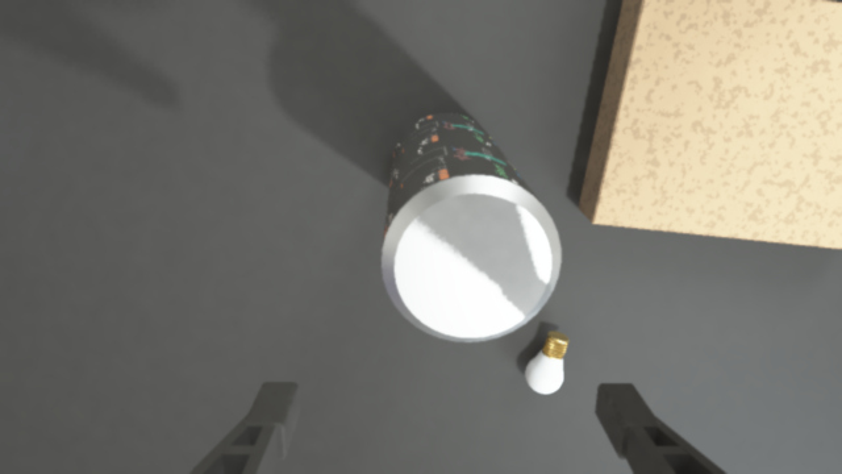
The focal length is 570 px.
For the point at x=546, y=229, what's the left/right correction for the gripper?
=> right 3 centimeters
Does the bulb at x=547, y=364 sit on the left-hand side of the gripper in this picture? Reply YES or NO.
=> NO
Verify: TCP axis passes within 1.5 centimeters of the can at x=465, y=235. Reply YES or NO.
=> NO
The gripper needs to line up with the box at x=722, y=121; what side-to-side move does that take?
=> right 13 centimeters
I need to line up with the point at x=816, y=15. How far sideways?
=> right 17 centimeters
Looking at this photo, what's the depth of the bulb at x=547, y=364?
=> 31 centimeters
